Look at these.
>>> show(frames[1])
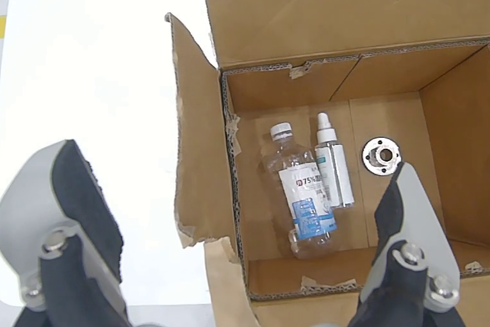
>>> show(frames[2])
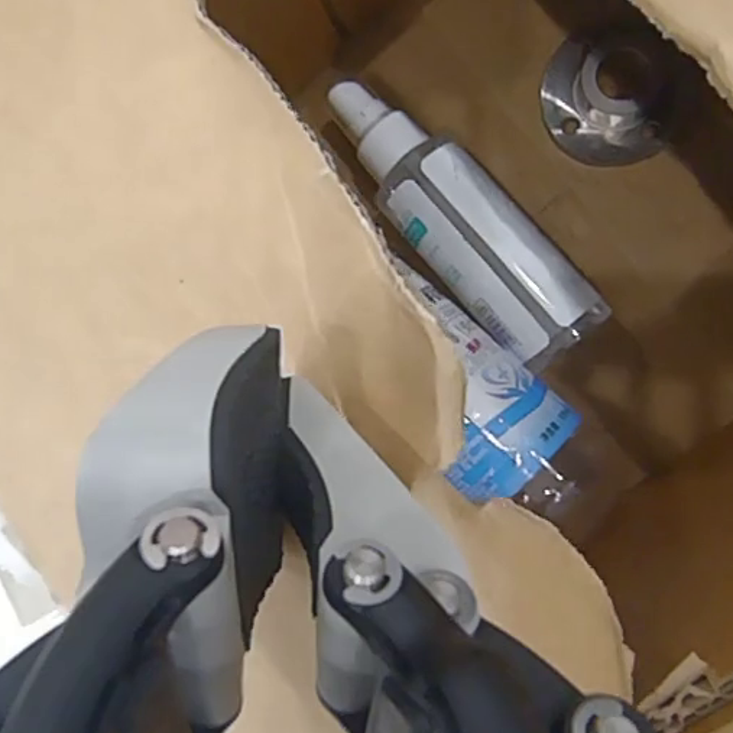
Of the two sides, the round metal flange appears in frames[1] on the right.
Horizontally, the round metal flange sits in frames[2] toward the right.
